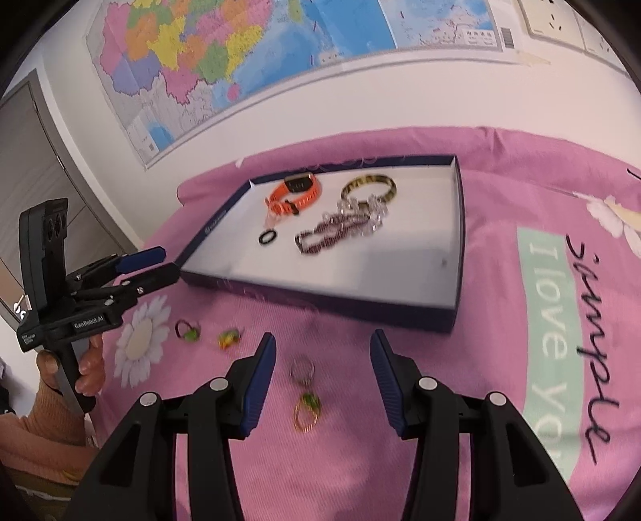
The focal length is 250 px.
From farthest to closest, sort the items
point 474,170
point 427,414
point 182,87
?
point 182,87 > point 474,170 > point 427,414

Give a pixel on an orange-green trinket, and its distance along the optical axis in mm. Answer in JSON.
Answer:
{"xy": [230, 339], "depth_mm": 185}

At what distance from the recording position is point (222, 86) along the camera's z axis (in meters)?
0.310

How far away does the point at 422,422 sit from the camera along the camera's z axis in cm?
6.2

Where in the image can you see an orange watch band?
(295, 194)

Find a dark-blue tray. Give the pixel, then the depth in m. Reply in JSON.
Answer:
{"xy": [321, 299], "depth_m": 0.159}

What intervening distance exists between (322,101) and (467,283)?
312 mm

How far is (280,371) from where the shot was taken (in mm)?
161

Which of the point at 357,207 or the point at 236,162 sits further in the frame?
the point at 236,162

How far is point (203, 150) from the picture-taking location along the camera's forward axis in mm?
456

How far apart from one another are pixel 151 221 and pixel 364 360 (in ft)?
3.749

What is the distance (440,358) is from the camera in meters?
0.129

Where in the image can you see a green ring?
(187, 331)

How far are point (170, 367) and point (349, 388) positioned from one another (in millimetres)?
177

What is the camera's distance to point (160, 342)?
0.226 meters

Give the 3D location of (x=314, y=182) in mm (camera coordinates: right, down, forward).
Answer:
(-9, -115, 281)

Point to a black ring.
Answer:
[267, 237]

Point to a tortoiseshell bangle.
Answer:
[369, 188]

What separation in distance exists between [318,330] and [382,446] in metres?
0.091

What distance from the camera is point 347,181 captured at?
0.282 metres

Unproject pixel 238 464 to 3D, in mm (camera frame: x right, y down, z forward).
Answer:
(-55, 124, 121)

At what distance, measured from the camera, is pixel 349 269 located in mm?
200

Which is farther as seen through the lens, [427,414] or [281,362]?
[281,362]
